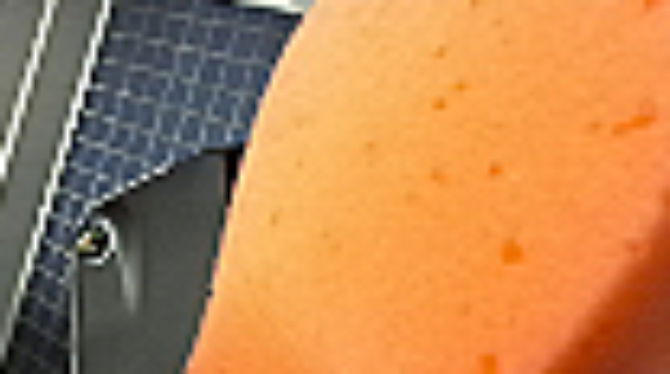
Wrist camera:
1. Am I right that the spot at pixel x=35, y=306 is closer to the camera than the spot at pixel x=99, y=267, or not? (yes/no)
no
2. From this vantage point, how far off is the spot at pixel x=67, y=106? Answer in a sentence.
The scene depth at the spot at pixel x=67, y=106 is 1052 mm.
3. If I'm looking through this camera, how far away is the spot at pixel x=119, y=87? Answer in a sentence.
The scene depth at the spot at pixel x=119, y=87 is 1011 mm.
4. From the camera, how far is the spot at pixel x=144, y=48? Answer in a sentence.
Along the camera's viewing axis, the spot at pixel x=144, y=48 is 996 mm out.
